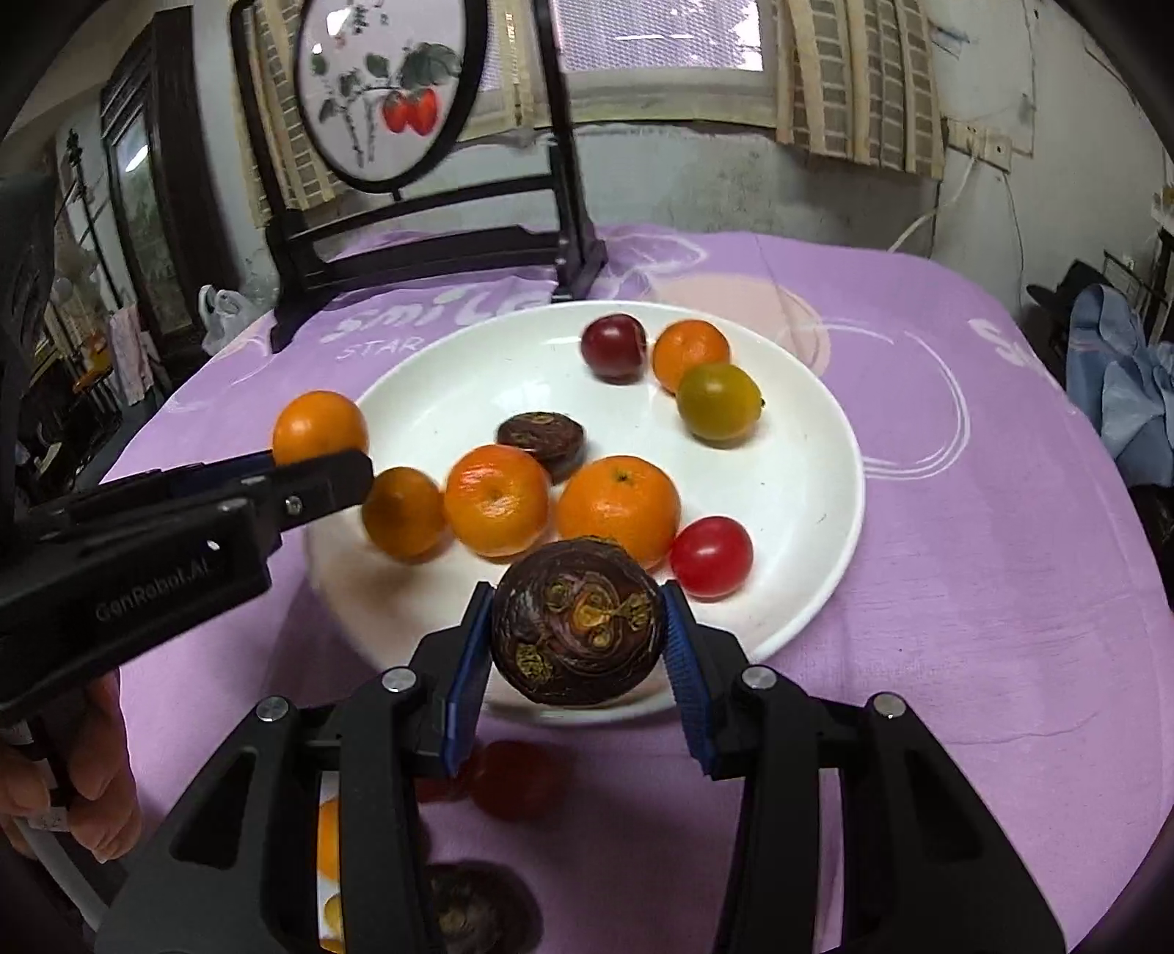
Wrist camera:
proximity winner the plate near x=792, y=485 vs the orange fruit near x=625, y=501 - the orange fruit
the dark brown fruit near x=577, y=610 width (real) - 1.7 inches
farther from camera (the orange tomato near x=690, y=343 vs the dark brown fruit near x=577, y=610) - the orange tomato
